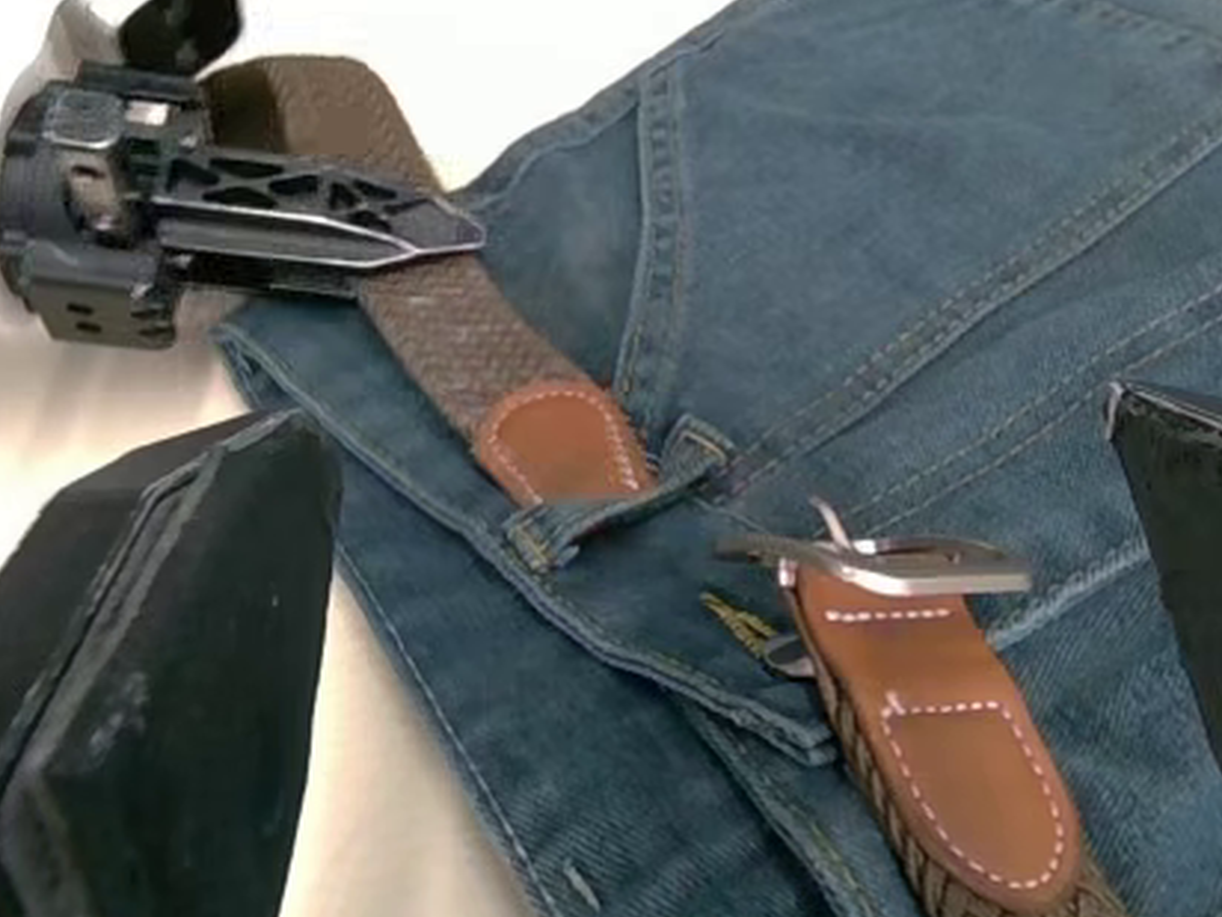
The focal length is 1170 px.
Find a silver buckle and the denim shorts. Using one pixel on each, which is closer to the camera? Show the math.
Silver buckle: pixel (879, 565), depth ~ 19.2 cm
Denim shorts: pixel (1202, 93), depth ~ 31.1 cm
Depths: 19.2 < 31.1
Answer: silver buckle
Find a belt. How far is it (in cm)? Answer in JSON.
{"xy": [944, 752], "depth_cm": 17.2}
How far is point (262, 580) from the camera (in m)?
0.08
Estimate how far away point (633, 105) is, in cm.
35.2
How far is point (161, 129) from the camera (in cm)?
27.0
